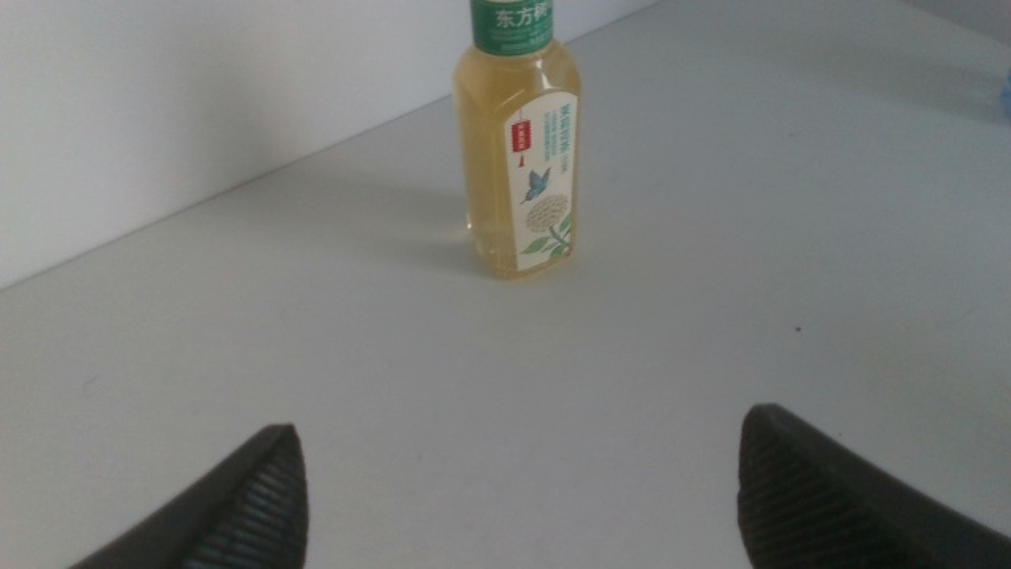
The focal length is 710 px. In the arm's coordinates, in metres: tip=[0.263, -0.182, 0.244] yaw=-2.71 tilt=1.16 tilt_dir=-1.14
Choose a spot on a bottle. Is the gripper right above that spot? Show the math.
Bottle: at (517, 87)
Going straight down, the gripper lands: below the picture
Gap right in the picture ≈ 0.004 m
Gap up in the picture ≈ 0.258 m
Picture right, in the arm's axes = (cos(yaw), sin(yaw)) = (cos(-2.71), sin(-2.71)) = (-0.908, -0.418)
Picture up, in the arm's axes = (-sin(yaw), cos(yaw)) = (0.418, -0.908)
Move = gap right * picture right + gap up * picture up = 0.004 * (-0.908, -0.418) + 0.258 * (0.418, -0.908) = (0.104, -0.236) m
Goal = tip + move = (0.263, -0.182) + (0.104, -0.236) = (0.367, -0.418) m
Distance to move = sqrt(0.104^2 + (-0.236)^2) = 0.258 m
Lined up (within 0.02 m)? 0.258 >= 0.02, so no
